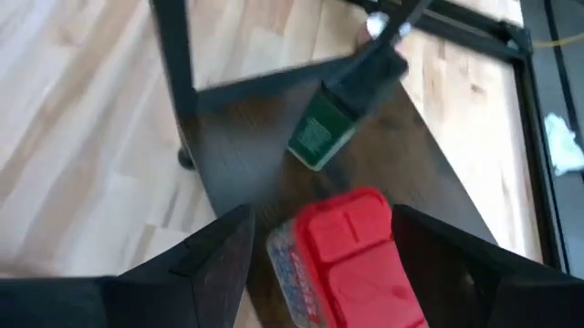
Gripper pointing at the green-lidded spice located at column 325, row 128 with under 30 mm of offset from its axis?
yes

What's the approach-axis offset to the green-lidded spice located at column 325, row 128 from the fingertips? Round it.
Around 8 cm forward.

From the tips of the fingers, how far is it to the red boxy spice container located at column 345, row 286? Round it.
About 3 cm from the red boxy spice container located at column 345, row 286.

